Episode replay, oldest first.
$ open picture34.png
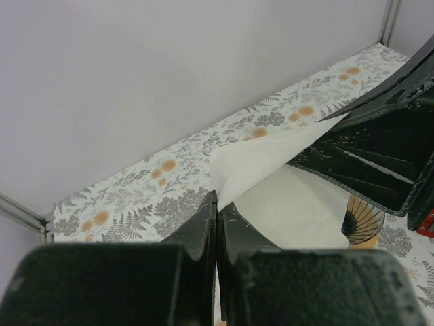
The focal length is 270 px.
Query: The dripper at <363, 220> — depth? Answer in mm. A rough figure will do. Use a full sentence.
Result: Seen from the camera, the dripper at <363, 220> lies at a depth of 401 millimetres.
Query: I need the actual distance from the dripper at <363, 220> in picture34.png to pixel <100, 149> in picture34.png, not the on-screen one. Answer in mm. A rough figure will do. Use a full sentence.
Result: The actual distance between the dripper at <363, 220> in picture34.png and pixel <100, 149> in picture34.png is close to 607 millimetres.
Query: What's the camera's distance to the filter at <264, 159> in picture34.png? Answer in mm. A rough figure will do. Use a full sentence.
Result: Seen from the camera, the filter at <264, 159> in picture34.png lies at a depth of 149 millimetres.
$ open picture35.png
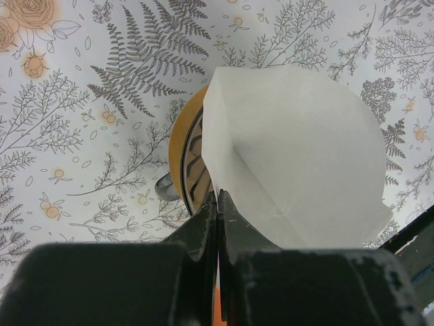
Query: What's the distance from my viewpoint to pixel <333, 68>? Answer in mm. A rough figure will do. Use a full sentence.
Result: From the viewpoint of this photo, pixel <333, 68> is 316 millimetres away.
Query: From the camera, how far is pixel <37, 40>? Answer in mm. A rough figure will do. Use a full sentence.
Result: Pixel <37, 40> appears at a camera distance of 252 millimetres.
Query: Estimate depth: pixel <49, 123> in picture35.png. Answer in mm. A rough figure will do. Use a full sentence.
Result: Relative to the camera, pixel <49, 123> in picture35.png sits at a depth of 265 millimetres.
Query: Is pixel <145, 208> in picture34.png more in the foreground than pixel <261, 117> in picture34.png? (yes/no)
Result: yes
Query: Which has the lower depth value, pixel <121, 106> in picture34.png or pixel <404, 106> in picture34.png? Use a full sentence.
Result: Pixel <121, 106> in picture34.png and pixel <404, 106> in picture34.png differ in depth, and the closer of them is pixel <404, 106> in picture34.png.
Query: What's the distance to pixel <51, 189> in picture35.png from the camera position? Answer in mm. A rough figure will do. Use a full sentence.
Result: In camera coordinates, pixel <51, 189> in picture35.png has a depth of 275 millimetres.
